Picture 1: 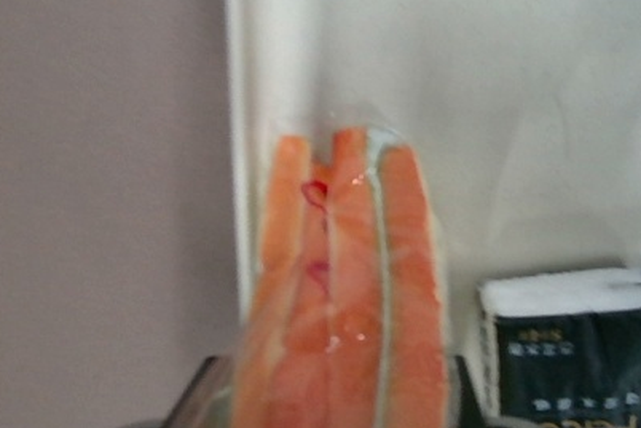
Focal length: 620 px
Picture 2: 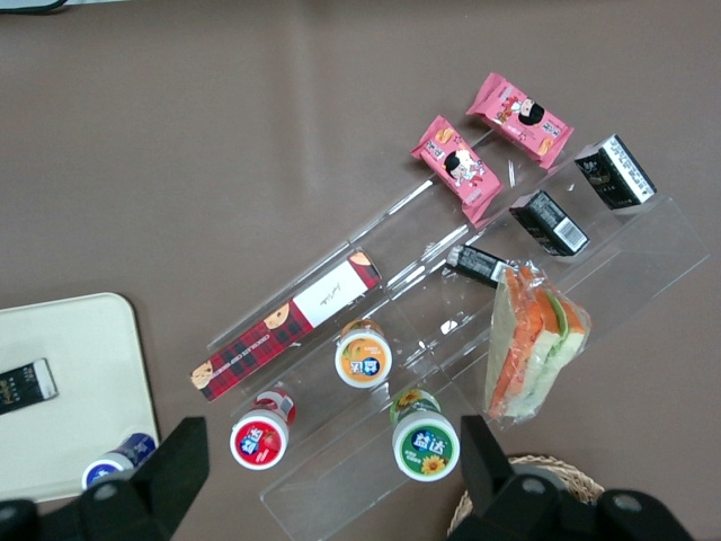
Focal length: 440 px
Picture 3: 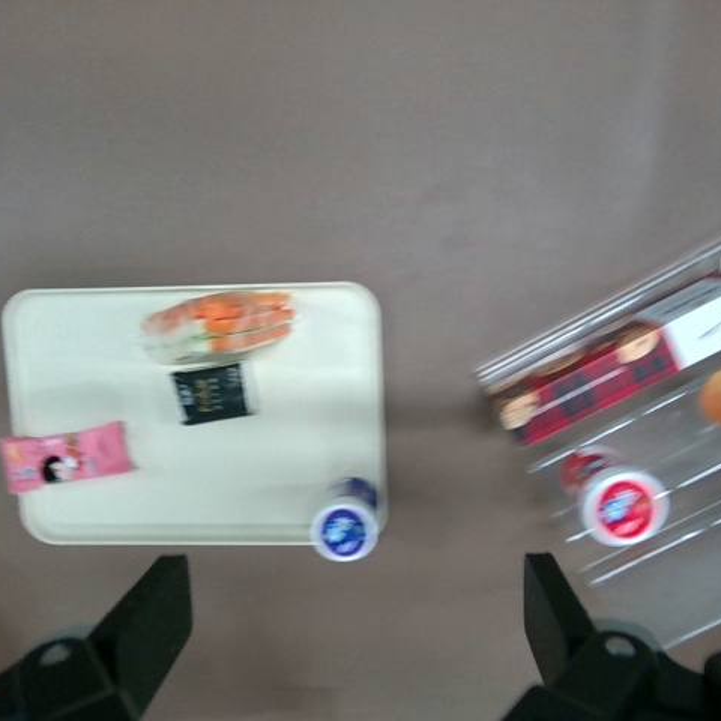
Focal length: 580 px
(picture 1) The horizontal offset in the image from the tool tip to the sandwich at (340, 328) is 0.2 centimeters to the right.
